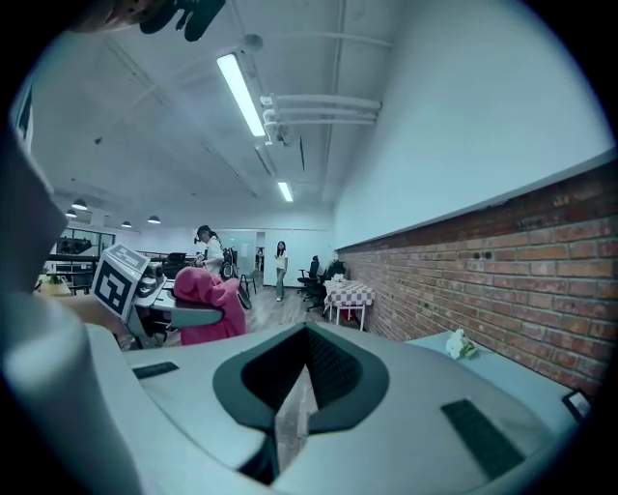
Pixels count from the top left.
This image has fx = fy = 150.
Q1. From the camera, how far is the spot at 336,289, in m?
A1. 1.85

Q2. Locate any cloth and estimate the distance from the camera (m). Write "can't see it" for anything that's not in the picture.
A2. 230,318, 0.20 meters

